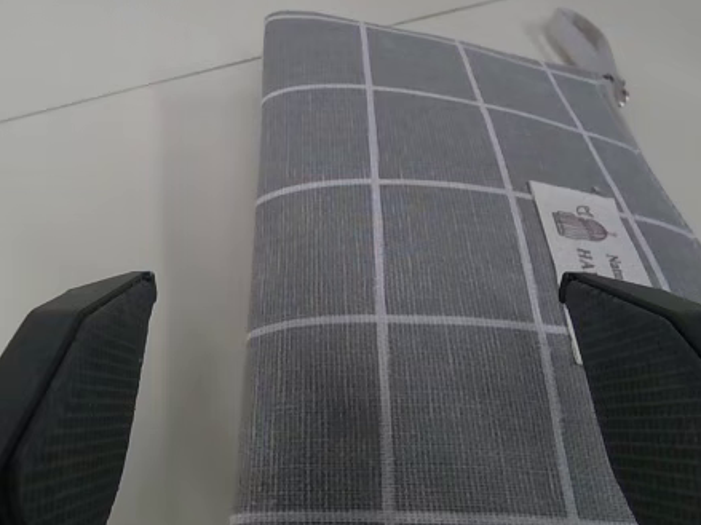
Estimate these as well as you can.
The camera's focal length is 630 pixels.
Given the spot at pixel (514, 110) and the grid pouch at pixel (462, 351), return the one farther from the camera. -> The spot at pixel (514, 110).
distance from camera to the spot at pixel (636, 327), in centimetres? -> 8.7 centimetres.
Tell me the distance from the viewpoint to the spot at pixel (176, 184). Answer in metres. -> 0.195 metres.
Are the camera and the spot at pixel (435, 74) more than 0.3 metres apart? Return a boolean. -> False
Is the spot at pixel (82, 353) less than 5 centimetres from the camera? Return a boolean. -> False
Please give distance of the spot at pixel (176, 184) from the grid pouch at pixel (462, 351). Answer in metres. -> 0.107 metres.
